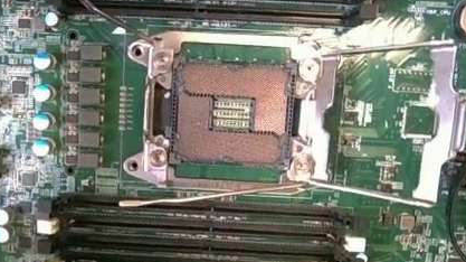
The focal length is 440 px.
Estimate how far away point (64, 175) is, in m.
0.223
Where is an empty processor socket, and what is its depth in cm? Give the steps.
Position in the image: (231, 117)
Edge pixels: (176, 110), (294, 114)
Apparent size = sqrt((294 - 176)^2 + (114 - 110)^2) = 118 px
Physical size ≈ 5.7 cm
Depth = focal length * physical size / apparent size = 440 * 5.7 / 118 = 21.3 cm
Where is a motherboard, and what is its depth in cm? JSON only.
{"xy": [397, 127], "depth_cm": 21.3}
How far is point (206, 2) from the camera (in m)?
0.207
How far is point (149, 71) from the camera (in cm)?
20.9
